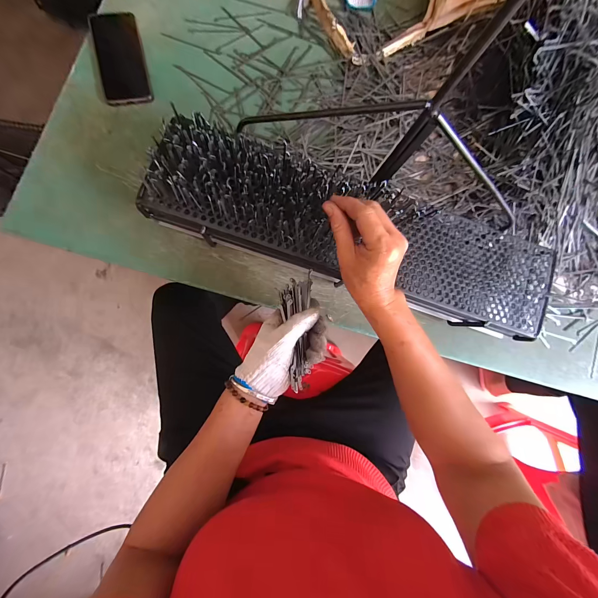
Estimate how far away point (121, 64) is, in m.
0.454
